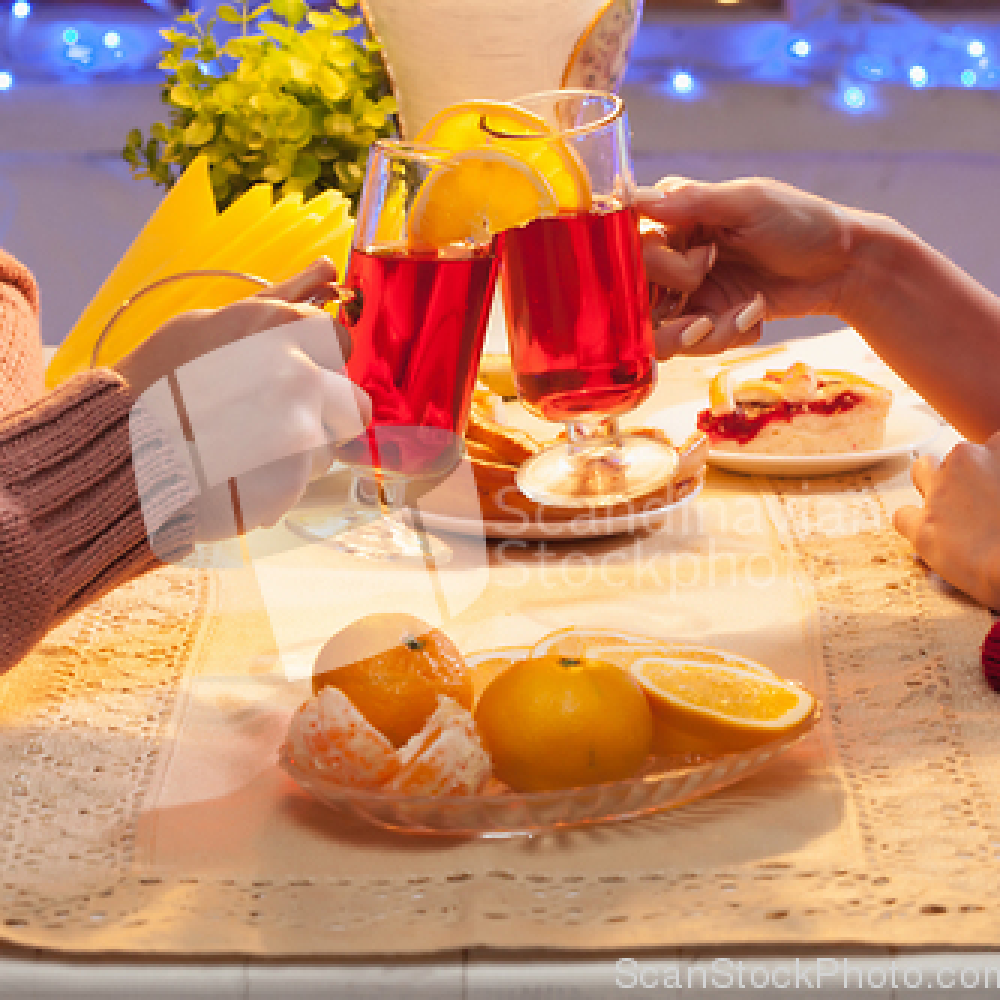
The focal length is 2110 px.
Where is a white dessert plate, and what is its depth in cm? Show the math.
Pixel: (818, 463)
Edge pixels: (653, 424), (932, 442)
Size in the image = √((932 − 653)² + (442 − 424)²) = 280 px
Physical size ≈ 15.3 cm
Depth = focal length × physical size ÷ size in the image = 2110 × 15.3 ÷ 280 = 115.3 cm
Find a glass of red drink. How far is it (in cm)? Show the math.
Pixel: (406, 352)
Edge pixels: (388, 557), (421, 145)
Size in the image = √((421 − 388)² + (557 − 145)²) = 413 px
Physical size ≈ 16.8 cm
Depth = focal length × physical size ÷ size in the image = 2110 × 16.8 ÷ 413 = 85.8 cm
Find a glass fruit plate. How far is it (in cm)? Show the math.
Pixel: (545, 809)
Edge pixels: (292, 779), (809, 731)
Size in the image = √((809 − 292)² + (779 − 731)²) = 519 px
Physical size ≈ 18.5 cm
Depth = focal length × physical size ÷ size in the image = 2110 × 18.5 ÷ 519 = 75.2 cm
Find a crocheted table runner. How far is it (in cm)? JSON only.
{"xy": [755, 857], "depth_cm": 74.6}
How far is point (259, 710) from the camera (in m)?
0.86
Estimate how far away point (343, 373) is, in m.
0.85
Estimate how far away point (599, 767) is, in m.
0.76
